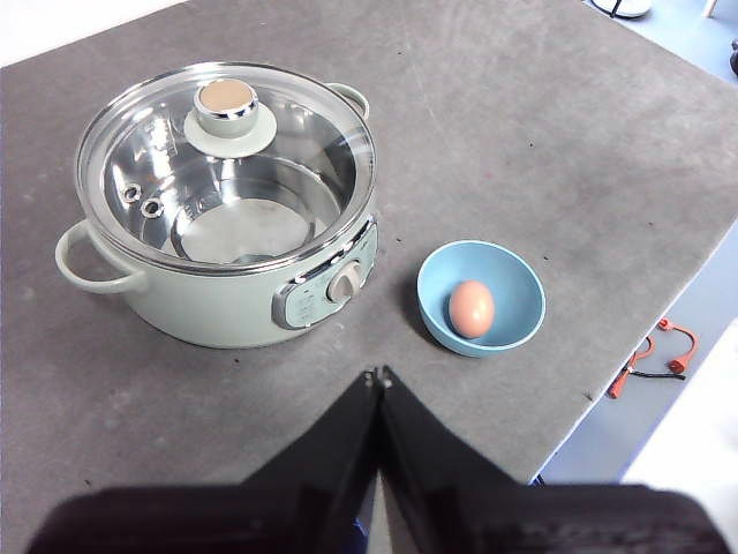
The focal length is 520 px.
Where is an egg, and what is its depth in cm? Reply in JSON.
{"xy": [472, 308], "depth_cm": 48.9}
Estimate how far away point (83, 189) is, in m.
0.41
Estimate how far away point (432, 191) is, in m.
0.63
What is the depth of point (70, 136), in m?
0.63
